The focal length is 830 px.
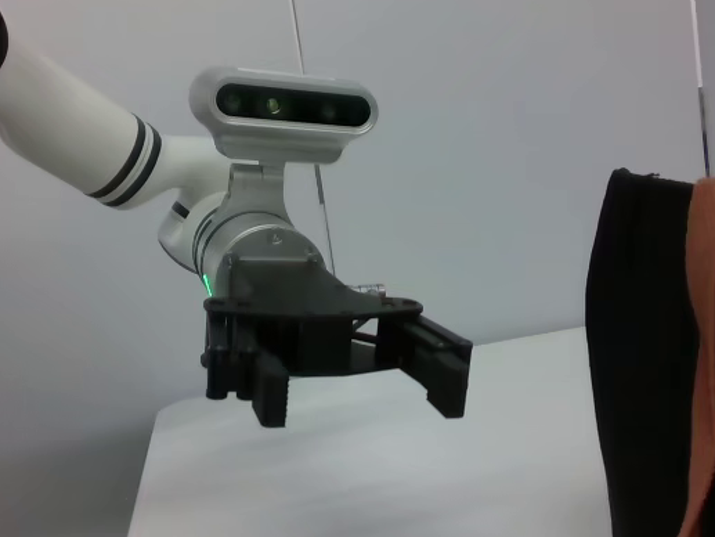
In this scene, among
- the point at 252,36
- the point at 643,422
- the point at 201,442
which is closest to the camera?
the point at 643,422

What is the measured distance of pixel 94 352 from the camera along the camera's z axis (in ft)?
2.62

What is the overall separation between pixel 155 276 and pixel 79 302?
7.3cm

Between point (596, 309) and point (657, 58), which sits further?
point (657, 58)

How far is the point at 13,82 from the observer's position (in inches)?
17.51

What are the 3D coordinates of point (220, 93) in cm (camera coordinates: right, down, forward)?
(-6.7, -8.5, 40.7)

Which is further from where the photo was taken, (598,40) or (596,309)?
(598,40)

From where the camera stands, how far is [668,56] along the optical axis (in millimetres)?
846

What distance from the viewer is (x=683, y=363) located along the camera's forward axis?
0.29 metres

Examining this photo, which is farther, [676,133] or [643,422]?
[676,133]

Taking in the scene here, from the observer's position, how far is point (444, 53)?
809 millimetres

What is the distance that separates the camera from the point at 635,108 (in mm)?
849

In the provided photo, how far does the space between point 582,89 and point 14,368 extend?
24.08 inches

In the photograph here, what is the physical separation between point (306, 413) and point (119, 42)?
0.37m

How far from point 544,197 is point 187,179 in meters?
0.43

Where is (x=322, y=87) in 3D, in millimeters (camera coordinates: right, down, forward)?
(-18, -93, 428)

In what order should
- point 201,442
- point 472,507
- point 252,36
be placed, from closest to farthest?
point 472,507, point 201,442, point 252,36

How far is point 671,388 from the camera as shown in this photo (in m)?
0.29

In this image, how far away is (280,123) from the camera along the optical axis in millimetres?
424

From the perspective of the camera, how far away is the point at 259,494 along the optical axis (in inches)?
22.03

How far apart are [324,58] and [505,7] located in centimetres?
18.4

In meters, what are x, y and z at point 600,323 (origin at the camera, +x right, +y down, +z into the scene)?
(0.095, 0.021, 0.328)

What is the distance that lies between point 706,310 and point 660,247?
0.03 metres
